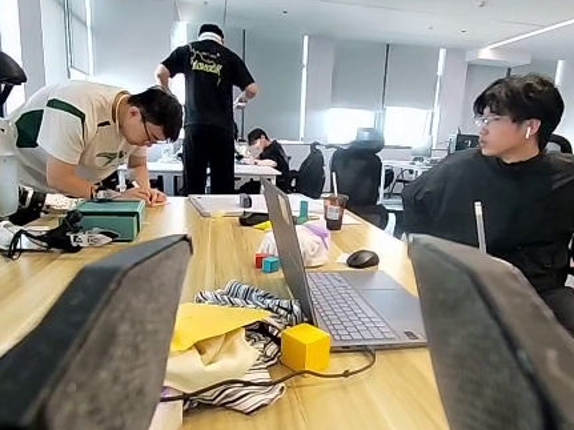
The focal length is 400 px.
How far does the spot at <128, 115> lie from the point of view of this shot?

136.0 centimetres

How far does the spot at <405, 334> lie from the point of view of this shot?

61.2 centimetres

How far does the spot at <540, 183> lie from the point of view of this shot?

109.7 centimetres

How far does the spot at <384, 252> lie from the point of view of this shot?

104.8 centimetres

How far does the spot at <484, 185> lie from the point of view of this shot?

116.2 centimetres

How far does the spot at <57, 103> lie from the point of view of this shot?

122.9 centimetres

